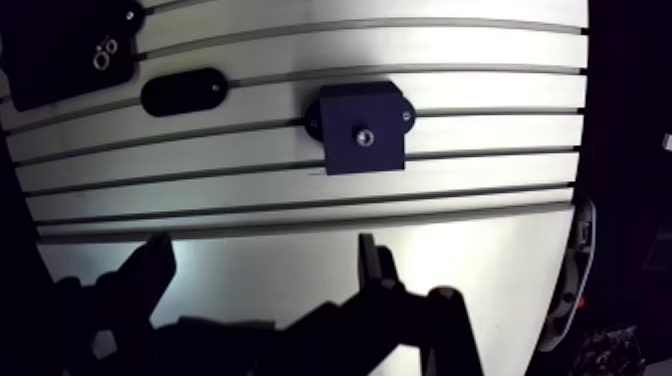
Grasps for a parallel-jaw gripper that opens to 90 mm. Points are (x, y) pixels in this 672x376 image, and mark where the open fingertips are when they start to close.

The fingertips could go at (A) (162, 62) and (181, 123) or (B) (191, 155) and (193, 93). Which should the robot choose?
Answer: A

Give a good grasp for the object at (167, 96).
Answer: [[179, 62], [189, 120]]

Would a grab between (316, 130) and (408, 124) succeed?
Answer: Yes

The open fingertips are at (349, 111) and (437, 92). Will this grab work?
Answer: No

